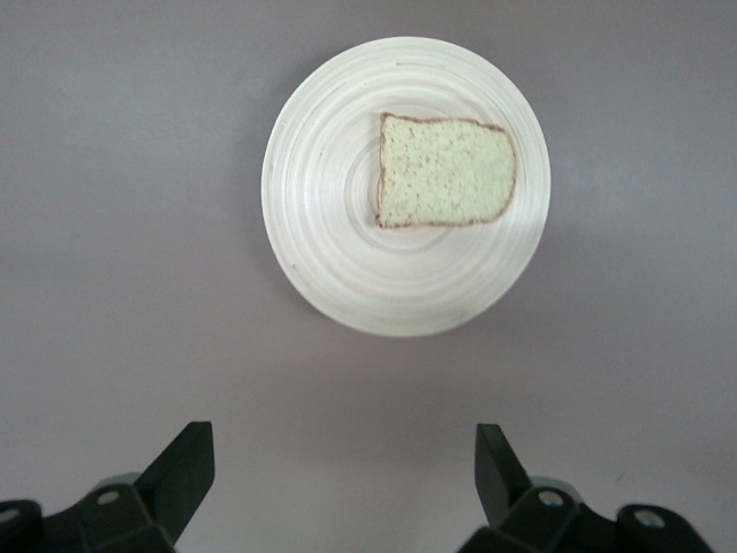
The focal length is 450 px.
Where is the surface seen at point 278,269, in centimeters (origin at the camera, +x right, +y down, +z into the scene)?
(-10.7, -1.4, 50.7)

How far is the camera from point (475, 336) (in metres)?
0.553

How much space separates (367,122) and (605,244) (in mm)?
322

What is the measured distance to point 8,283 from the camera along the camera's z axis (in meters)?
0.474

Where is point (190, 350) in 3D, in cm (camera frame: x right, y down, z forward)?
(-21.0, 8.0, 51.4)

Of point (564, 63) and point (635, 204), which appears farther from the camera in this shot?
point (635, 204)

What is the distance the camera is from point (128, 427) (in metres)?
0.528

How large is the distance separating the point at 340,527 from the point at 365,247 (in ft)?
1.251

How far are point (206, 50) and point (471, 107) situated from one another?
273 millimetres

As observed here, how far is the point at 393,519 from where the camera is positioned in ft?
1.970

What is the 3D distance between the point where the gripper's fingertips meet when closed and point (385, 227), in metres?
0.339

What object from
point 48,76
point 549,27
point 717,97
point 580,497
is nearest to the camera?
point 48,76

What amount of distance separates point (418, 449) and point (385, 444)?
46 millimetres

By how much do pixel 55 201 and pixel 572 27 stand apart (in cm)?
57.8

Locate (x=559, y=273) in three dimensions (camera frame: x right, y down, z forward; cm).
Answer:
(22.9, -1.0, 54.4)

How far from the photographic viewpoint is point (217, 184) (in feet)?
1.563

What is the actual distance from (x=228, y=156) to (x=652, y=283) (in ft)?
1.742

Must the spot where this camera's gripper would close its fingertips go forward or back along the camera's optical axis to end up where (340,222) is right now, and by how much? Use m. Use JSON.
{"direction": "forward", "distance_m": 0.322}

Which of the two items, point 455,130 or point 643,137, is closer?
point 455,130

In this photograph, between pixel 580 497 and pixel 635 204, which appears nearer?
pixel 635 204

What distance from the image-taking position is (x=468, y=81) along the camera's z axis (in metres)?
0.448

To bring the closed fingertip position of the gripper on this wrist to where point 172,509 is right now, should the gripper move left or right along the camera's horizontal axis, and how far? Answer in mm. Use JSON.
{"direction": "left", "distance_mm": 45}

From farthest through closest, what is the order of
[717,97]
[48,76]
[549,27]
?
1. [717,97]
2. [549,27]
3. [48,76]

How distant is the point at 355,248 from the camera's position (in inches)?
19.44

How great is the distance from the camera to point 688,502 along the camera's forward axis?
650mm

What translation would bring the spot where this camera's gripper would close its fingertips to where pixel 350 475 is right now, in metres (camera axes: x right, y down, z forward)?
(-0.018, 0.189, 0.413)

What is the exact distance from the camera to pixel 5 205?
45.6 centimetres
